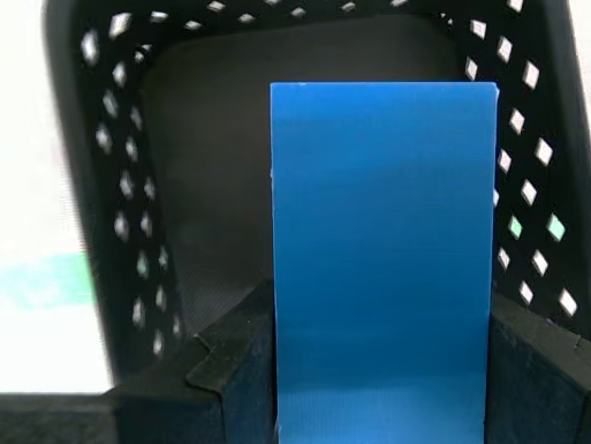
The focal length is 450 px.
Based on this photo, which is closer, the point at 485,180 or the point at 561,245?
the point at 485,180

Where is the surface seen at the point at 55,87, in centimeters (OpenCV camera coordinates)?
(-5.7, -3.2, 11.1)

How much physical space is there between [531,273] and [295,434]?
10.4cm

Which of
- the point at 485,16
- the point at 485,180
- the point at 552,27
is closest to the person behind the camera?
the point at 485,180

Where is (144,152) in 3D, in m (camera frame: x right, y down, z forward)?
(-0.051, -0.024, 0.159)

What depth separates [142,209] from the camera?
0.15 meters

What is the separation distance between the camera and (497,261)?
171 mm

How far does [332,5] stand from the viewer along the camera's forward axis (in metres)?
0.16

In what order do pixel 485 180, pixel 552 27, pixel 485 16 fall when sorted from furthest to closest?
pixel 485 16 → pixel 552 27 → pixel 485 180

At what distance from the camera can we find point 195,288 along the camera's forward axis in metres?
0.17

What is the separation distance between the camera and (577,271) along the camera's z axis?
0.419 ft

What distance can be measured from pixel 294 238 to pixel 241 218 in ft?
0.28

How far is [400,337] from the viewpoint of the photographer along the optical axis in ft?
0.28

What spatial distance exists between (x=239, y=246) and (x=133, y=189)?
1.76 inches

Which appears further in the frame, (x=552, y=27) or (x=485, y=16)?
(x=485, y=16)

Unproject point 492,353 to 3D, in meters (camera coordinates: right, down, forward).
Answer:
(0.036, 0.024, 0.080)

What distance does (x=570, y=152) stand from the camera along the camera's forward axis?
0.12 metres

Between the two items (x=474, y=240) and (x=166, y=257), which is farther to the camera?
(x=166, y=257)

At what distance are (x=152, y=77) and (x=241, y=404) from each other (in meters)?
0.14

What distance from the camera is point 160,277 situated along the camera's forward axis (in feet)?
0.49

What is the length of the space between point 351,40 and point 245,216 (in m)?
0.08

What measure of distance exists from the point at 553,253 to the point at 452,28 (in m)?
0.09

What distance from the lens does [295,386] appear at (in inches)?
3.48
